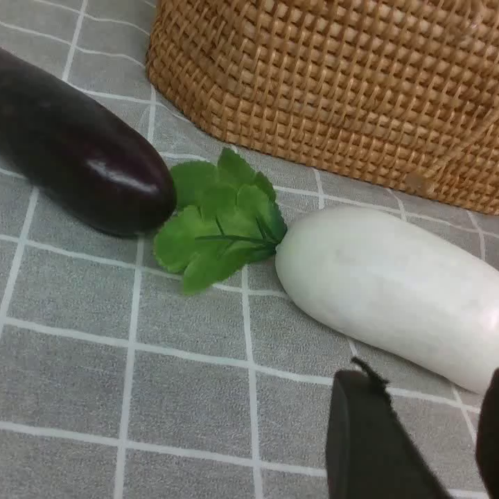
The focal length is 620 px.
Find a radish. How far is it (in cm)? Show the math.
Position in the image: (412, 297)
Edge pixels: (397, 354), (448, 241)
Apparent size = √((448 − 397)² + (354 − 241)²) = 124 px
Actual size ≈ 5.1 cm
Depth = focal length × actual size / apparent size = 620 × 5.1 / 124 = 25.5 cm
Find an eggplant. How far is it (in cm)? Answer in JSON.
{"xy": [44, 131], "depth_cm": 25.0}
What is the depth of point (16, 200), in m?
0.265
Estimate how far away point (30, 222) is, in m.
0.259
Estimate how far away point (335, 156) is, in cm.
32.1
